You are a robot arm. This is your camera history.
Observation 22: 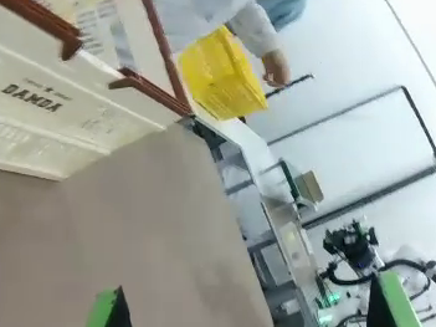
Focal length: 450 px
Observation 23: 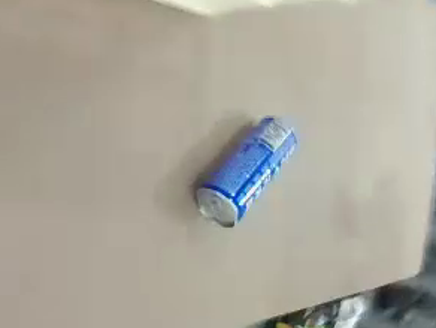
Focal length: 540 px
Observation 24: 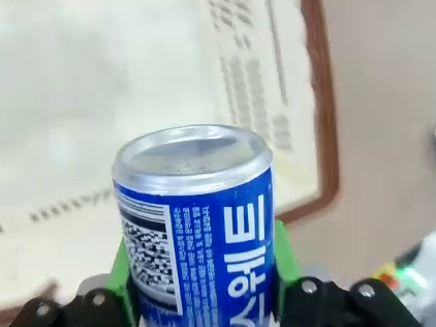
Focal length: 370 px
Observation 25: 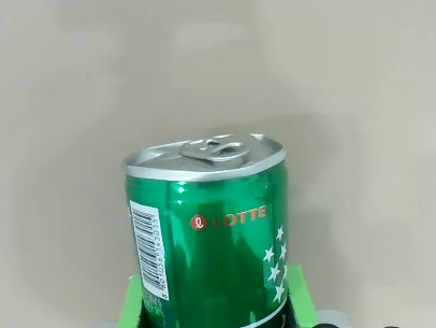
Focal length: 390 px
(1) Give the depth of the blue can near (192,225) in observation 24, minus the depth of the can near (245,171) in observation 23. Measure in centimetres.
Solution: -45.0
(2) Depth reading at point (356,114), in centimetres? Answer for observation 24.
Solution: 54.8
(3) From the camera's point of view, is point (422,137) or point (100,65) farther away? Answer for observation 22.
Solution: point (422,137)
